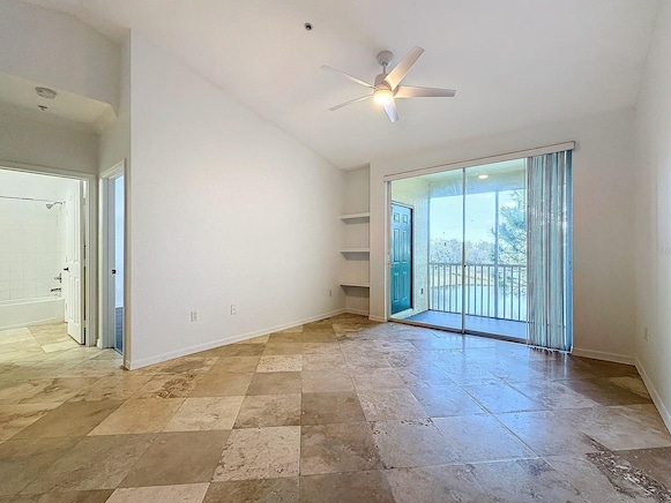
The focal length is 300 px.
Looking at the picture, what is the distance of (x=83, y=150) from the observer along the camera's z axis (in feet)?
11.8

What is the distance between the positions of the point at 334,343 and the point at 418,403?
5.43 ft

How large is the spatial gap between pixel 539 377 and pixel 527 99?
2795 mm

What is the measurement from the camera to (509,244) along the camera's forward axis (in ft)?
16.7

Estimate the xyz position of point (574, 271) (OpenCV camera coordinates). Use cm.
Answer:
(266, 22, 339)

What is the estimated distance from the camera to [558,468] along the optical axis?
1629 millimetres

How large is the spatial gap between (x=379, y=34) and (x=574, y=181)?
104 inches

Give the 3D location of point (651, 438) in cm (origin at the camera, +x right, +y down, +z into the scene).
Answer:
(194, 115, 188)

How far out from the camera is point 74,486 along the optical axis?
1491 mm

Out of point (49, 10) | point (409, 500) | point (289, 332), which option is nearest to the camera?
point (409, 500)

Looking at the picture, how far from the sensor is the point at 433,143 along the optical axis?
4.27 m

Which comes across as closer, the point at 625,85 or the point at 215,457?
the point at 215,457

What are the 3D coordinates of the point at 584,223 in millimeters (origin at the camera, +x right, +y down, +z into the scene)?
(2720, -309, 3330)

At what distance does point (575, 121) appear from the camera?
336 cm

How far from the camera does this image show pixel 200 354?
11.1 feet

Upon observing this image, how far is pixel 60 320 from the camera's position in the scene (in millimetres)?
4939

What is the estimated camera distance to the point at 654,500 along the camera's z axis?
4.68ft

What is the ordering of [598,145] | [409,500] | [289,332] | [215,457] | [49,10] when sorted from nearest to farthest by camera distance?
1. [409,500]
2. [215,457]
3. [49,10]
4. [598,145]
5. [289,332]

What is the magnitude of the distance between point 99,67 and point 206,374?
3.20 metres

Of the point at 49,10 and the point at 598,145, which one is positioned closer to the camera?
the point at 49,10

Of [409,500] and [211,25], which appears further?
[211,25]

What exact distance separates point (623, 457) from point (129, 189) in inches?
166

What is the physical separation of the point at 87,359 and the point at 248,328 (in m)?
1.73
